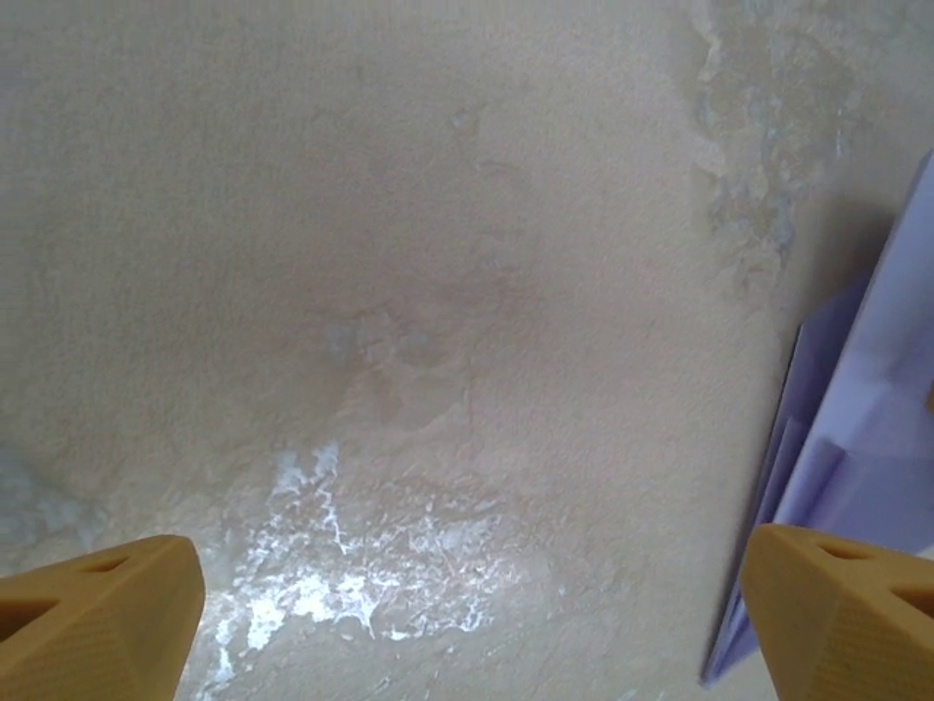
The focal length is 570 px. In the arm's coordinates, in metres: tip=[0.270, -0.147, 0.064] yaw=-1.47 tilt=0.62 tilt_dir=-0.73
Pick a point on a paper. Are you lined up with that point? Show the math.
Paper: pixel (848, 466)
Spot straight below the gripper: (369, 477)
Gap right in the picture ~ 0.178 m
Gap up in the picture ~ -0.015 m
Picture right, in the arm's axes = (cos(yaw), sin(yaw)) = (cos(-1.47), sin(-1.47)) = (0.101, -0.995)
Picture up, in the arm's axes = (-sin(yaw), cos(yaw)) = (0.995, 0.101)
Move = gap right * picture right + gap up * picture up = 0.178 * (0.101, -0.995) + (-0.015) * (0.995, 0.101) = (0.003, -0.179) m
New position = tip + move = (0.270, -0.147) + (0.003, -0.179) = (0.273, -0.326) m
Length of the move = sqrt(0.003**2 + (-0.179)**2) = 0.179 m
Lined up (within 0.02 m)? 0.179 >= 0.02, so no
